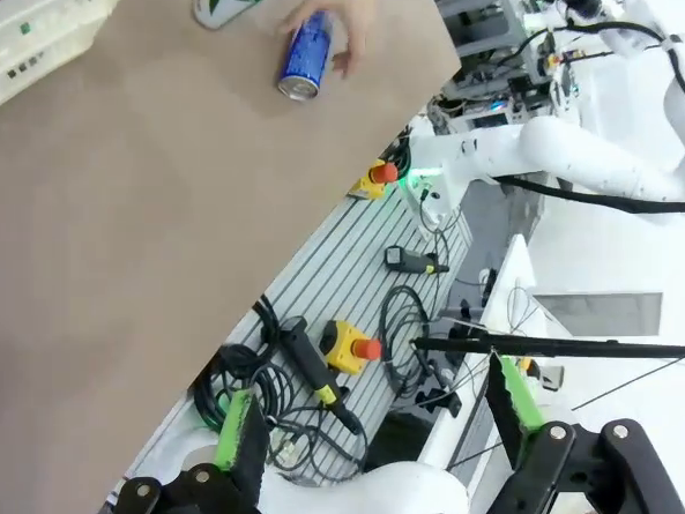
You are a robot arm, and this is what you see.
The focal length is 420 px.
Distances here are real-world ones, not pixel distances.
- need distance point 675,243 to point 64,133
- 356.2cm
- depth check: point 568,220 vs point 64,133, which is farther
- point 568,220
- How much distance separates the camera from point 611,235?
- 301.8cm
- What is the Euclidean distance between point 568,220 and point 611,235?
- 51.1cm
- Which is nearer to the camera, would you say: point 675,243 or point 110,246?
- point 110,246
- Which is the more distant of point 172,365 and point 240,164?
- point 240,164
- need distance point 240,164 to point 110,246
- 18.3cm
